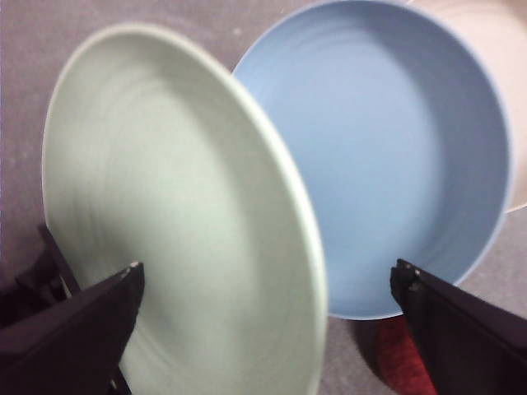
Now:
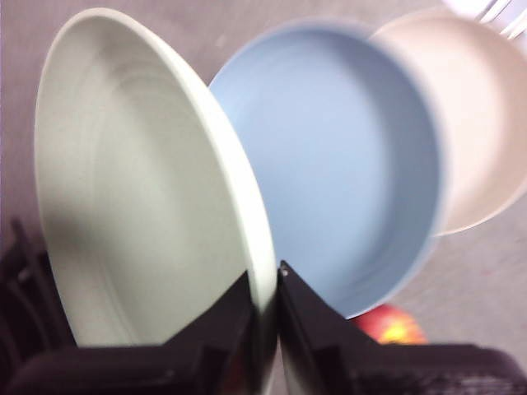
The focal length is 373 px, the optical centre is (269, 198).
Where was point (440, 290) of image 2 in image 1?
[493, 275]
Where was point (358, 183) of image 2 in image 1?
[403, 163]
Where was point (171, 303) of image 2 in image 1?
[215, 304]
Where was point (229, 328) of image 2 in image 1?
on the gripper
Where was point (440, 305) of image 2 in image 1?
[494, 291]
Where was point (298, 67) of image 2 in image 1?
[326, 45]
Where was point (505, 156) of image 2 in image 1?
out of view
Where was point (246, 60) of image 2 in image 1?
[270, 43]
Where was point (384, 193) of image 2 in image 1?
[435, 171]
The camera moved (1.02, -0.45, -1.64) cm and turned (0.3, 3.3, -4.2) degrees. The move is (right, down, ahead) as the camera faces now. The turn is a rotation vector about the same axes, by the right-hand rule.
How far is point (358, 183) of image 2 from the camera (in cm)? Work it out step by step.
Same point in image 1: (403, 163)
Lens distortion: small
With the camera's turn undone = (403, 163) rotated by (-0.3, -3.3, 4.2) degrees = (381, 175)
Shift in x = 381 − 358 = 23 px
Pixels from centre = 381 − 269 = 112 px
Depth = (focal length × move right − pixels from centre × move ahead) / shift = (373 × 1.02 − 112 × (-1.64)) / 23 = (380.46 − (-183.68)) / 23 = 564.14 / 23 = 24.5 cm
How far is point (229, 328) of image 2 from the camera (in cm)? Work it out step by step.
Same point in image 1: it moves with the camera, so can't triangulate
Depth by eye ≈ 8.5 cm
